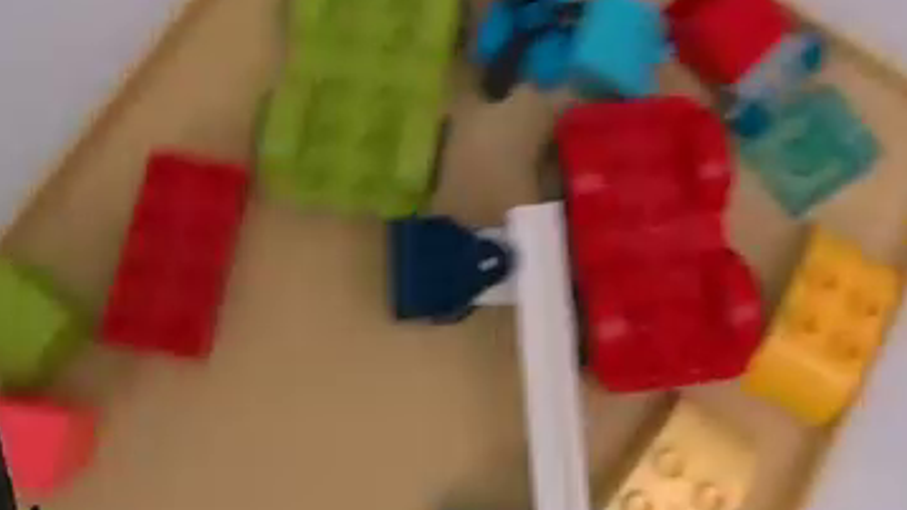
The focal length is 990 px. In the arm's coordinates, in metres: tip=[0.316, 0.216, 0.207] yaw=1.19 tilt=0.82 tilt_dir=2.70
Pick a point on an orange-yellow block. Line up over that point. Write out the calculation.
Orange-yellow block: at (824, 326)
Spot straight below the gripper: (435, 478)
Error right in the picture ~ 0.126 m
Error up in the picture ~ 0.046 m
Picture right, in the arm's axes = (cos(yaw), sin(yaw)) = (cos(1.19), sin(1.19)) = (0.372, 0.928)
Picture up, in the arm's axes = (-sin(yaw), cos(yaw)) = (-0.928, 0.372)
Move = error right * picture right + error up * picture up = 0.126 * (0.372, 0.928) + 0.046 * (-0.928, 0.372) = (0.004, 0.134) m
Goal = tip + move = (0.316, 0.216) + (0.004, 0.134) = (0.320, 0.350) m
Distance to move = sqrt(0.004**2 + 0.134**2) = 0.134 m
Lined up to begin with (within 0.02 m)? 0.134 >= 0.02, so no
